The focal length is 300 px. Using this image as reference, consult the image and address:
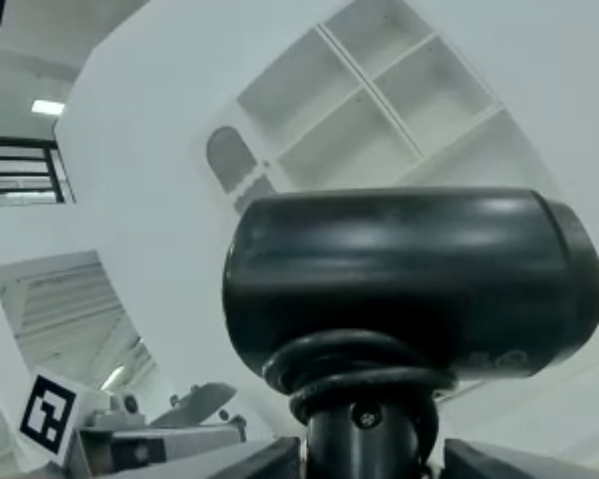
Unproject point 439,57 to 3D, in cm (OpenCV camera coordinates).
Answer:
(45.6, -66.2, 92.9)

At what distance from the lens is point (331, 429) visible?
7.9cm

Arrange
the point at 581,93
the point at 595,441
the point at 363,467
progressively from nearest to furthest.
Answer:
the point at 363,467, the point at 595,441, the point at 581,93

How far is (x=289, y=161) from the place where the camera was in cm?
115.4

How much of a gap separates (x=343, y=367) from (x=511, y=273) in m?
0.060

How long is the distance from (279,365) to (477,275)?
0.068 meters

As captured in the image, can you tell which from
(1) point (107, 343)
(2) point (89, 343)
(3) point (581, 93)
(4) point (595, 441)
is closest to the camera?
(4) point (595, 441)

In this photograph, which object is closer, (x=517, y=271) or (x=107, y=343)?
(x=517, y=271)

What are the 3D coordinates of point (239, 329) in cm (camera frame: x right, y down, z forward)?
(-2.0, 2.9, 9.8)

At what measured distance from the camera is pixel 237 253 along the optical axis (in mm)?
104

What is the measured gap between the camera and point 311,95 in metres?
1.274

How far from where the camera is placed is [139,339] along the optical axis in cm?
450.7

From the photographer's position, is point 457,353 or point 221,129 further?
point 221,129

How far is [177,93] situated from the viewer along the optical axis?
1660 mm

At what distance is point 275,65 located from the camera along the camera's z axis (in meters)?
1.117

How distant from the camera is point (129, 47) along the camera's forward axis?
192.4cm

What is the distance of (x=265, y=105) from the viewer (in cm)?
126.9

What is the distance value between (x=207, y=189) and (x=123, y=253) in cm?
115.4

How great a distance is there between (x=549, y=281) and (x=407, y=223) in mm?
50

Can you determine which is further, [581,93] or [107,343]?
[107,343]

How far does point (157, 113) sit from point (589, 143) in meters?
2.068

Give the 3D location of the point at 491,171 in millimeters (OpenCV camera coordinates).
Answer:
(682, -272, 957)

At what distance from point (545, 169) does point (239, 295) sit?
970 millimetres
